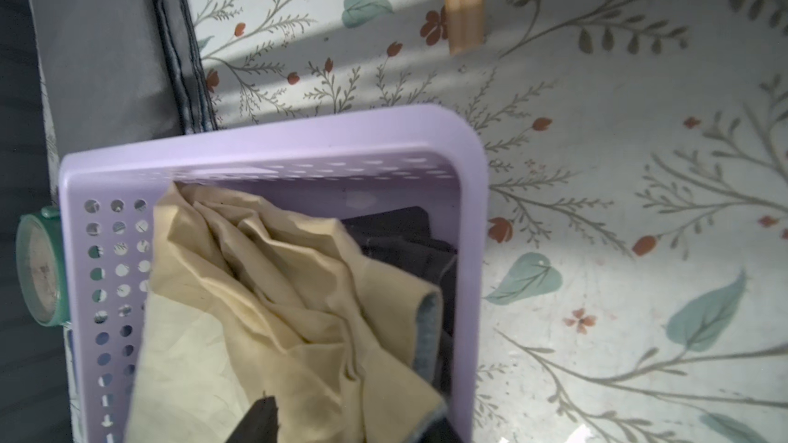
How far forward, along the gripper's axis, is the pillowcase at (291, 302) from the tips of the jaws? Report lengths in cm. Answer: Approximately 4.6 centimeters
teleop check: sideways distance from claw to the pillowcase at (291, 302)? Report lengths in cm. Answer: 2.6 centimeters to the left
